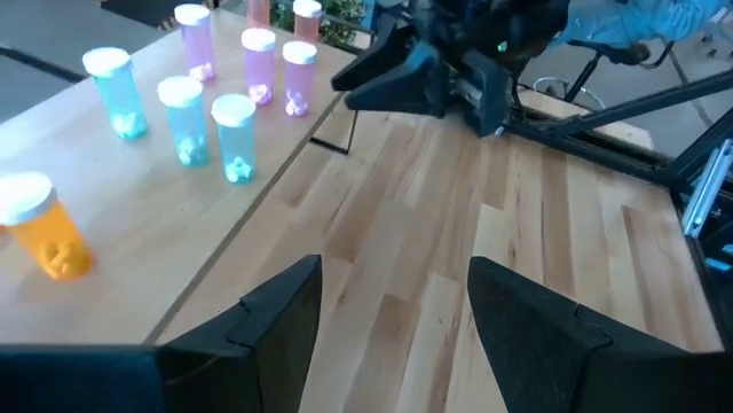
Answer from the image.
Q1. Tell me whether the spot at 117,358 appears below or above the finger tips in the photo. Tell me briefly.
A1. In the photo, the spot at 117,358 is below the finger tips.

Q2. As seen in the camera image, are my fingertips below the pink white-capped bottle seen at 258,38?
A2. Yes.

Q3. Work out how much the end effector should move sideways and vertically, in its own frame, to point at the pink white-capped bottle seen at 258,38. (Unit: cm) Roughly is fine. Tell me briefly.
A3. Go 10 centimetres left and 8 centimetres up.

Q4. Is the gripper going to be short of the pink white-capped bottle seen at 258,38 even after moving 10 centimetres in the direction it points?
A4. yes

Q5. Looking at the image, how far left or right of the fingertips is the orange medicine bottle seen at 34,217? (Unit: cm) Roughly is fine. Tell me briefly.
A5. Around 17 centimetres left.

